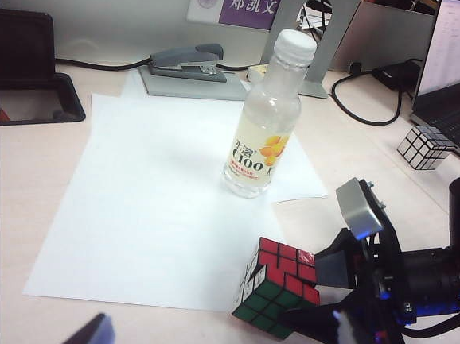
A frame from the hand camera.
Give the distance from the end effector fingertips to the white paper sheet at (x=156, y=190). I need it in millimetres. -> 347 mm
Which way should I jog the tool to line it up with the drink bottle, left or right? -> right
Along the direction of approach, how far does the drink bottle lie ahead of the tips (millimetres)? -> 306 mm
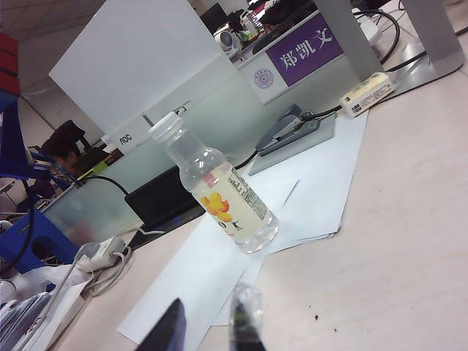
Give the distance from the end effector fingertips to the bottle. I need it in millimetres. -> 302 mm
